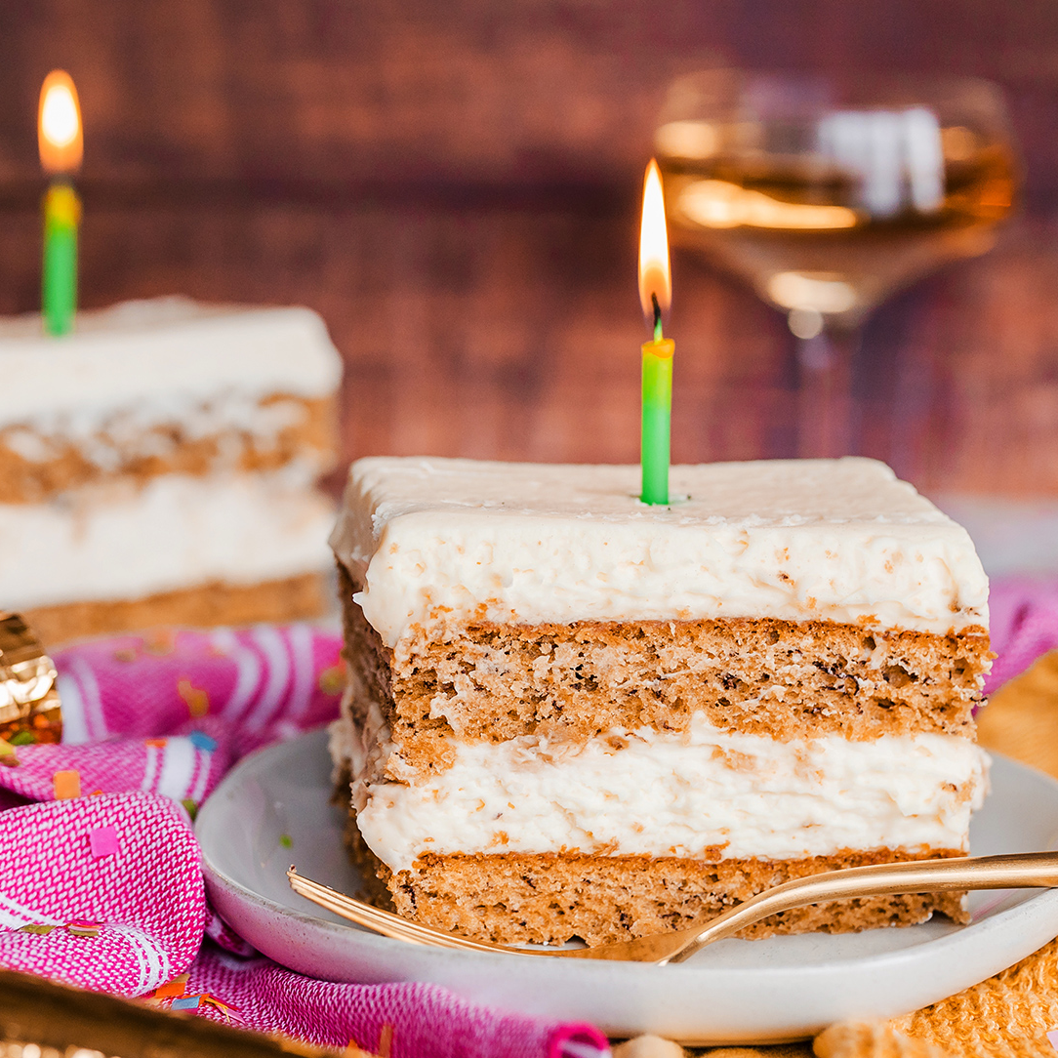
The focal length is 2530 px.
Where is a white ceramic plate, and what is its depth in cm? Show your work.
Pixel: (607, 990)
Edge pixels: (209, 888), (1049, 939)
Span in pixels = sqrt((1049 - 209)^2 + (939 - 888)^2) = 842 px
Real span ≈ 14.1 cm
Depth = focal length * real span / span in pixels = 2530 * 14.1 / 842 = 42.4 cm
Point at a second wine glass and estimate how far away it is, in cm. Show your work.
Pixel: (833, 201)
Edge pixels: (672, 218), (1018, 180)
Span in pixels = sqrt((1018 - 672)^2 + (218 - 180)^2) = 348 px
Real span ≈ 9.8 cm
Depth = focal length * real span / span in pixels = 2530 * 9.8 / 348 = 71.2 cm
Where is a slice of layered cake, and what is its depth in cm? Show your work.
Pixel: (649, 692)
Edge pixels: (345, 699), (978, 686)
Span in pixels = sqrt((978 - 345)^2 + (699 - 686)^2) = 633 px
Real span ≈ 11.3 cm
Depth = focal length * real span / span in pixels = 2530 * 11.3 / 633 = 45.2 cm
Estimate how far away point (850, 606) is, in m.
0.44
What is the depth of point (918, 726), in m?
0.45
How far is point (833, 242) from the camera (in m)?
0.71
